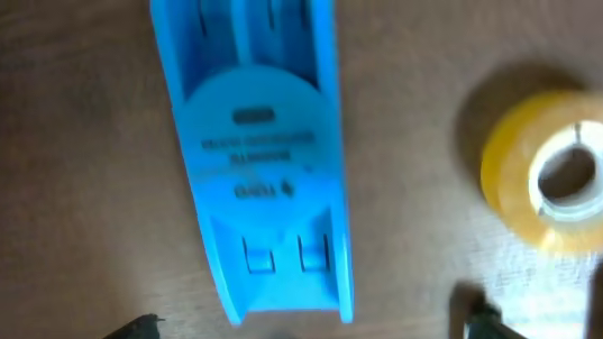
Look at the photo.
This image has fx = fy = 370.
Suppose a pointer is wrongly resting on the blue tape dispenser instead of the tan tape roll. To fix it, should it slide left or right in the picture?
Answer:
right
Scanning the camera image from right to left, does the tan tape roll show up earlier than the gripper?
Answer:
yes
